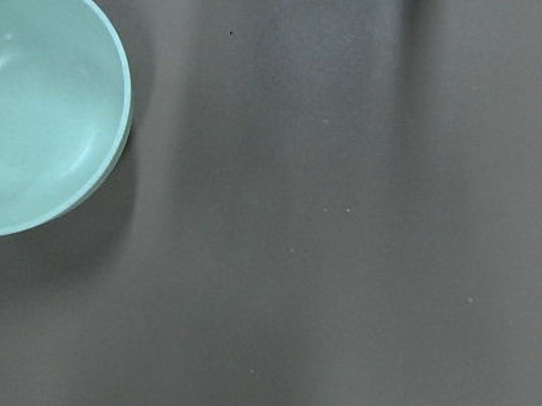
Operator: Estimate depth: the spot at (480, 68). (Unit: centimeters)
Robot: 34.9
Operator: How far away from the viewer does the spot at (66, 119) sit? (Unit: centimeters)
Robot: 35.4
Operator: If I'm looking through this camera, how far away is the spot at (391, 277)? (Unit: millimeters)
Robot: 337
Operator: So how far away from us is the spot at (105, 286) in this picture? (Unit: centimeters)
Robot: 34.3
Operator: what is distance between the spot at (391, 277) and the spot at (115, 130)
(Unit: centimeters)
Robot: 17.4
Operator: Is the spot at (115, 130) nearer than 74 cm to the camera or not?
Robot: yep
